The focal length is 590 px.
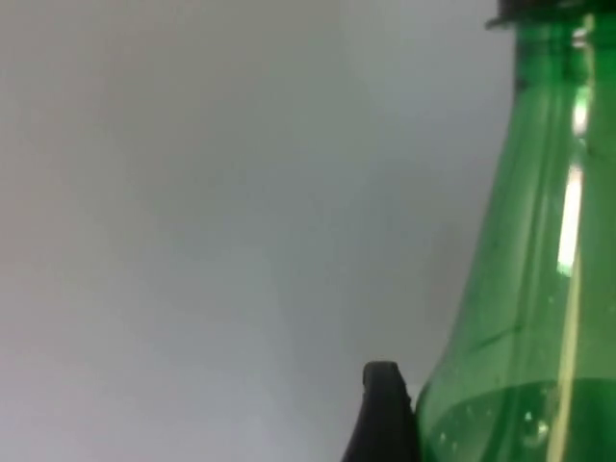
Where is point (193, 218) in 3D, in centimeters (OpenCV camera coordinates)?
(-3.8, -0.8, 19.0)

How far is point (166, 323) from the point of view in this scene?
0.629 feet

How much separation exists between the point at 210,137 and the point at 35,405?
0.10 metres

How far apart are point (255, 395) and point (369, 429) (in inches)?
4.51

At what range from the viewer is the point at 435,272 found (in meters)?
0.20

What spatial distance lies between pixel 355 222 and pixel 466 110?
5.1cm

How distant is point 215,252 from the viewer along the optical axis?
7.53 inches

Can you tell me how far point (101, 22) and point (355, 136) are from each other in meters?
0.09

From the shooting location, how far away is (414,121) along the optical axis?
0.19 metres

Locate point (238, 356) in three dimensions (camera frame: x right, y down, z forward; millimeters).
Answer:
(-24, 38, 195)

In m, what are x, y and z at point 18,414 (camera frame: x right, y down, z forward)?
(-0.093, 0.055, 0.190)

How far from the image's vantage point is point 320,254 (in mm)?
194

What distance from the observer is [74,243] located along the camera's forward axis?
0.19 metres

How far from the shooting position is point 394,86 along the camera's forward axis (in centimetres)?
19.1

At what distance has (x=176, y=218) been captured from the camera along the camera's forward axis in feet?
0.62

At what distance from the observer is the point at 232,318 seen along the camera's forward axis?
193mm
